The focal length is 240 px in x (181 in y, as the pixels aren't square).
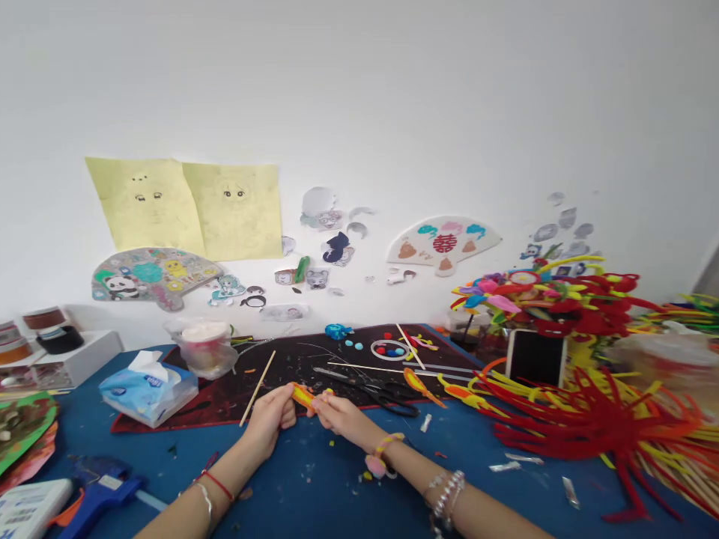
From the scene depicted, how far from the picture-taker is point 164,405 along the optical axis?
1.009ft

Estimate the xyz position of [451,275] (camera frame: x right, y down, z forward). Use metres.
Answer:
(0.260, 0.026, 0.807)

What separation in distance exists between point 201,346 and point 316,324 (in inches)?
13.42

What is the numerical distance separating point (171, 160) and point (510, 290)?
779 millimetres

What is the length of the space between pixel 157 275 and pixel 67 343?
28.4cm

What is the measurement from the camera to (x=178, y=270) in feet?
1.661

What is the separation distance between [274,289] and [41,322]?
583mm

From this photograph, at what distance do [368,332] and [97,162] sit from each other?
845 millimetres

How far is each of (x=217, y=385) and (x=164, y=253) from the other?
0.421 m

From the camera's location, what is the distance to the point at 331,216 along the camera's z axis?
61.3 cm

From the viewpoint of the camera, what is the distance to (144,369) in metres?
0.334

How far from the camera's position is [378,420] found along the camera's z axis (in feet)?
1.312

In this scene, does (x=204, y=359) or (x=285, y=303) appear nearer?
(x=204, y=359)

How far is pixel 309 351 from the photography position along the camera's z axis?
0.573m

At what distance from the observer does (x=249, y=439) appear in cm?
27.7

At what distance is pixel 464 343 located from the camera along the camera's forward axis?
2.446 feet

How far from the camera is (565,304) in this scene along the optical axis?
503 mm

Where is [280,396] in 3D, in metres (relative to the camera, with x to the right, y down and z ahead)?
(-0.120, 0.261, 0.338)

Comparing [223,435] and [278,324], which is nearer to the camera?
[223,435]

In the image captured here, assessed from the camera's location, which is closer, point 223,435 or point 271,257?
point 223,435

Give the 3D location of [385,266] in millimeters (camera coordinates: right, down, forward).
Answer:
(65, -8, 714)
